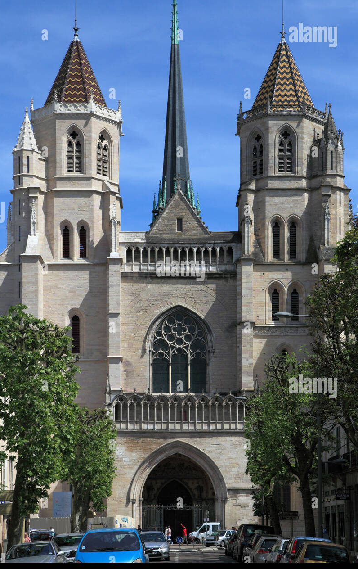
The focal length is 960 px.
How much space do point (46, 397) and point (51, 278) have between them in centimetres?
2895

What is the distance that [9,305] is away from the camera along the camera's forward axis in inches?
2265

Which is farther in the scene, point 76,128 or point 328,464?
point 76,128

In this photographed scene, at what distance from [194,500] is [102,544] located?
4048 centimetres

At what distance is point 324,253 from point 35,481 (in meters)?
31.9

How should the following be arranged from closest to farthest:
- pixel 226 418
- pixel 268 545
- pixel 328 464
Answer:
1. pixel 268 545
2. pixel 328 464
3. pixel 226 418

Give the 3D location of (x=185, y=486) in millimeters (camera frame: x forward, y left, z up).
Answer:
(57739, -419, -12162)

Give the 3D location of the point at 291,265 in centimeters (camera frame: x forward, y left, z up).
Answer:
(5859, -684, 117)

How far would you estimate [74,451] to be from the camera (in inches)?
1342

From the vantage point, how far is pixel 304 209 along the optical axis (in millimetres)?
59864

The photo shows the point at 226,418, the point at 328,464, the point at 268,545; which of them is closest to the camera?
the point at 268,545

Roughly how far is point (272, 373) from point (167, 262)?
465 inches

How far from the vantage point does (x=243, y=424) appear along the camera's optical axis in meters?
54.4

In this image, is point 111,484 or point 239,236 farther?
point 239,236

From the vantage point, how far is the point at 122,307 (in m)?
58.1

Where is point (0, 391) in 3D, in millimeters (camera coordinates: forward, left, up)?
(29315, 5456, -3260)

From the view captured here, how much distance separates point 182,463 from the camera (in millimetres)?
57654

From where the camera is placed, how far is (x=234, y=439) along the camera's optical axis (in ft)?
178

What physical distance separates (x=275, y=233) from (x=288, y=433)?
26.3 metres

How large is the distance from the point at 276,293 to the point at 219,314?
3739mm

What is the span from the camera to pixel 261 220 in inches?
2354

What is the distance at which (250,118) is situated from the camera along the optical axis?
61998 millimetres
